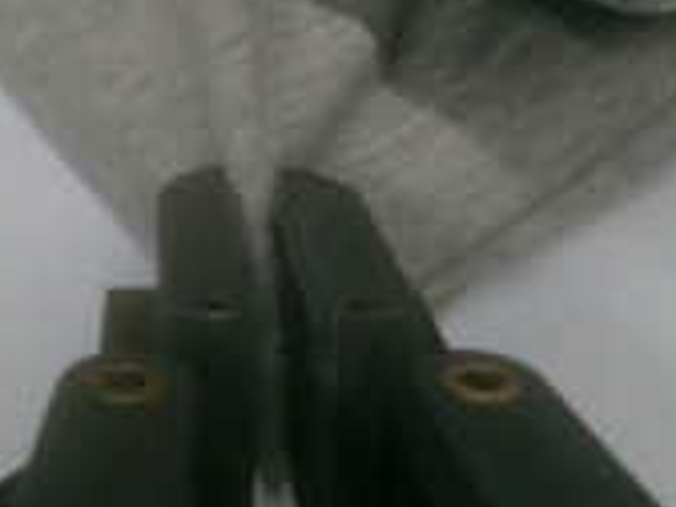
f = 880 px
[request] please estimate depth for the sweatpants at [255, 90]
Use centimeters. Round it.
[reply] 11cm
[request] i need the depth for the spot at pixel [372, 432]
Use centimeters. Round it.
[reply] 8cm
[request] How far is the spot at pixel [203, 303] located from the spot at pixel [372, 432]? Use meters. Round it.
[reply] 0.02m
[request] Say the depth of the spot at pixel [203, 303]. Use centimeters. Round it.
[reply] 8cm
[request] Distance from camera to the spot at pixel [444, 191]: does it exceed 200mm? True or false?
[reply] false
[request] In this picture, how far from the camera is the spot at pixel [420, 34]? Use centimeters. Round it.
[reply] 12cm
